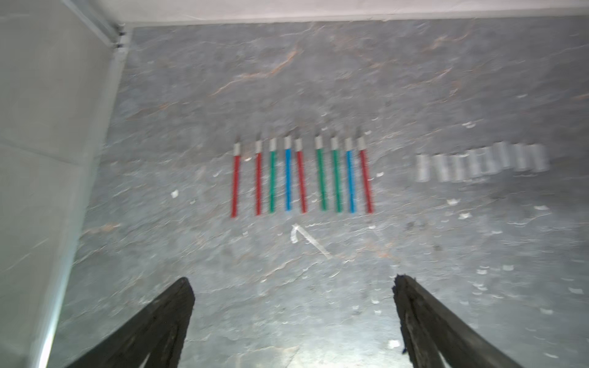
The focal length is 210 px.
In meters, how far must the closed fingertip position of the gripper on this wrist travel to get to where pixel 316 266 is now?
0.219

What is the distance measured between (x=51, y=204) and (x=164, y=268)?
0.247 m

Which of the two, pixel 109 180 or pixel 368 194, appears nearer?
pixel 368 194

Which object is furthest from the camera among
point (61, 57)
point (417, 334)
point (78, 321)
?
point (61, 57)

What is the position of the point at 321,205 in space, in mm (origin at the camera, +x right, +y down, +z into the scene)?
(43, 43, 320)

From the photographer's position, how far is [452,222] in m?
0.305

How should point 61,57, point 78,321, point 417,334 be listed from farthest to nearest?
point 61,57 > point 78,321 > point 417,334

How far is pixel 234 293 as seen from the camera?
0.297 meters

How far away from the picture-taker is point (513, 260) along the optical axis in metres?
0.289

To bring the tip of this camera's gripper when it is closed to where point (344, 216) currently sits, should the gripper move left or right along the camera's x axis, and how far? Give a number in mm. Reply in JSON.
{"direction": "right", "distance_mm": 77}

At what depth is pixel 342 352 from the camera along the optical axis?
27.3 cm

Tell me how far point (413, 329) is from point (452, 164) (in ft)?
1.059

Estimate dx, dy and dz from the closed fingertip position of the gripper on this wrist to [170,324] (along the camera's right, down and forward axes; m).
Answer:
(-0.048, 0.004, -0.015)

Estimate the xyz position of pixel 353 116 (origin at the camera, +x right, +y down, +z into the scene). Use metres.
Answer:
(0.102, -0.095, 0.353)

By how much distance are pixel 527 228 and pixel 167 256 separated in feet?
1.748

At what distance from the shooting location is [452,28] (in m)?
0.386

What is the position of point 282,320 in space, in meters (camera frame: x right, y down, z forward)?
(-0.015, 0.188, 0.285)

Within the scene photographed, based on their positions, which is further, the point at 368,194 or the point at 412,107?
the point at 412,107

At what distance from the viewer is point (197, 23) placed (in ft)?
1.379

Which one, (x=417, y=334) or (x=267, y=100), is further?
(x=267, y=100)

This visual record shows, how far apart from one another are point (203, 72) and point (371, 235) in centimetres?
39.8

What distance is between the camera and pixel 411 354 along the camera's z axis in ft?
0.279

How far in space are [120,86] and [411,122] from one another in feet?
1.754

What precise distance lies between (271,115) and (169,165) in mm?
189

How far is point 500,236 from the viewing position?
0.975 feet

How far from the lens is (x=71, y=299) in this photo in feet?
1.005

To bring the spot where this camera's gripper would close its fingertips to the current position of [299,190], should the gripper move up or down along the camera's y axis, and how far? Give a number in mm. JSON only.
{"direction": "up", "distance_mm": 29}
